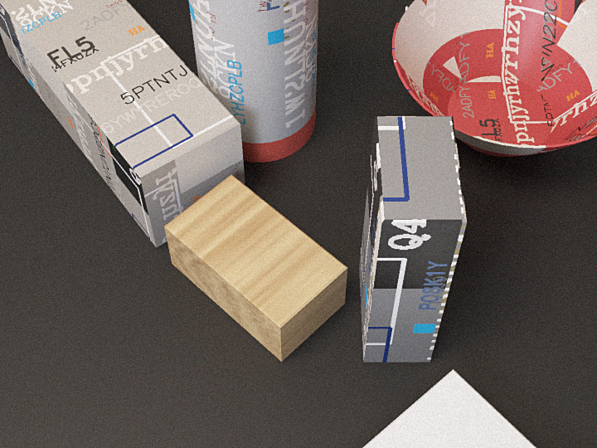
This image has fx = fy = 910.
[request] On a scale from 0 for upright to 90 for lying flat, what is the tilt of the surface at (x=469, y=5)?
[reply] Approximately 34 deg.
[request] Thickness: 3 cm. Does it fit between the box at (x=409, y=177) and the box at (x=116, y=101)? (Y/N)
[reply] Y.
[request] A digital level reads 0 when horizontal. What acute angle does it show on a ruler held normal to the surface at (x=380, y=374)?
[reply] Approximately 90 deg.
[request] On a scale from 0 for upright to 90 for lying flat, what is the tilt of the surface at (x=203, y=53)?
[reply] Approximately 0 deg.
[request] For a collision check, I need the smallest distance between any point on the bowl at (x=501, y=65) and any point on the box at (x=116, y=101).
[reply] Approximately 8 cm.
